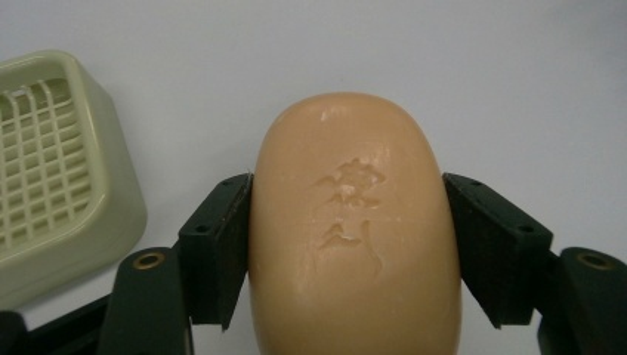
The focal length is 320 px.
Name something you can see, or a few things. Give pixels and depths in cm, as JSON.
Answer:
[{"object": "soap bar", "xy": [354, 228], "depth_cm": 6.9}]

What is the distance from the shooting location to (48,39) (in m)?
0.228

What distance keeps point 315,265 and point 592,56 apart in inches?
10.37

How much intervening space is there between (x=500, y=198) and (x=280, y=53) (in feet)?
0.595

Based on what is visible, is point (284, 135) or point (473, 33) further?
point (473, 33)

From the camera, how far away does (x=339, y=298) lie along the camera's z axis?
65mm

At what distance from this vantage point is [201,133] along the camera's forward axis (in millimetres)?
188

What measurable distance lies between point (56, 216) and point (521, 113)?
0.257 m

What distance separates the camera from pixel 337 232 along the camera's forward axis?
6.9cm

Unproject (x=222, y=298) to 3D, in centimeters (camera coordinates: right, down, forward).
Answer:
(-2.0, 2.6, 6.9)

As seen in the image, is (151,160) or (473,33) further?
(473,33)

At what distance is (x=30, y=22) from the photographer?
0.236m

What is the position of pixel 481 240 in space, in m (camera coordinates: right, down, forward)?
(0.039, 0.015, 0.074)

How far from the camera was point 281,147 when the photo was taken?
0.268 ft

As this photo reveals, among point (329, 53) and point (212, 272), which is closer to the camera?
point (212, 272)

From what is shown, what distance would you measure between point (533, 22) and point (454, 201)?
229 millimetres

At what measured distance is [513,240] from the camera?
0.064 meters

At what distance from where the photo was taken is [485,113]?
195mm
